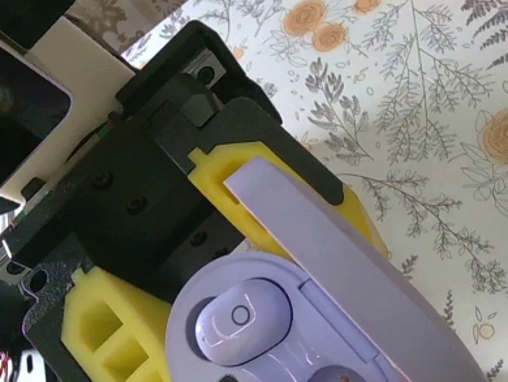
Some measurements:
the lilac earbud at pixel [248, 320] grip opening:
2 cm
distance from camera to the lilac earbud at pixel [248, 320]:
10 cm
